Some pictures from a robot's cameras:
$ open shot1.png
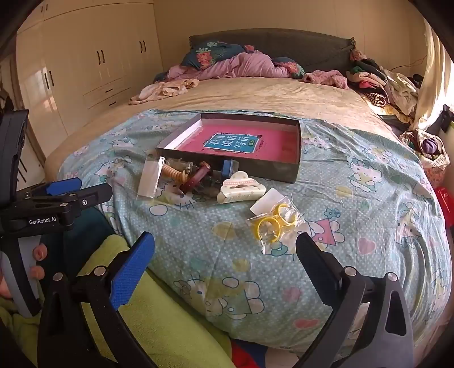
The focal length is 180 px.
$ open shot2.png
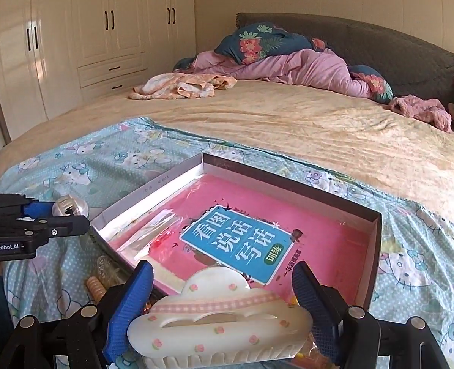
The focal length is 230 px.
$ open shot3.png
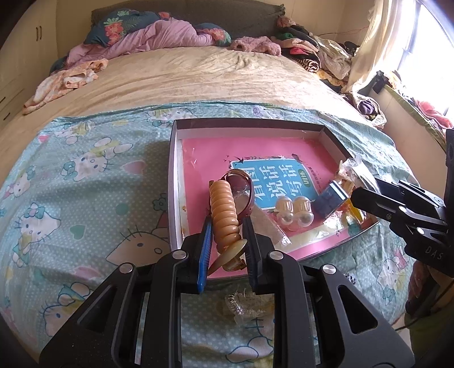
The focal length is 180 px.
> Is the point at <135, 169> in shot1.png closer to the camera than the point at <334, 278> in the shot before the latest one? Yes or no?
no
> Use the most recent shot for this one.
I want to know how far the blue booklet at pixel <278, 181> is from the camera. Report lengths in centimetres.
about 23.6 centimetres
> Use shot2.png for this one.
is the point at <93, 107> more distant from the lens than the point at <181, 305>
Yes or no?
yes
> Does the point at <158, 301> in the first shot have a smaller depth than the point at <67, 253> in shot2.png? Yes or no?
yes
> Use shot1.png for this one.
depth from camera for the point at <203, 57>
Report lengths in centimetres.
about 121.4 centimetres
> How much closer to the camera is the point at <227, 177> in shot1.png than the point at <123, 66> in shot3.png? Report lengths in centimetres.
34.3 centimetres
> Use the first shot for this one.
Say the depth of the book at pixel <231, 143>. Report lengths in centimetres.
about 40.5 centimetres
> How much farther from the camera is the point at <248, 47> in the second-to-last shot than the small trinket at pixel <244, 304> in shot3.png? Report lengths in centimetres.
109.8 centimetres
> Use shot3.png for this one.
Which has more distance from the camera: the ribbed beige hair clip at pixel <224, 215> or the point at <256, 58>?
the point at <256, 58>
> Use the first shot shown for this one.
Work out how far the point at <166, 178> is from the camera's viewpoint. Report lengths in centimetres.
about 34.3 centimetres
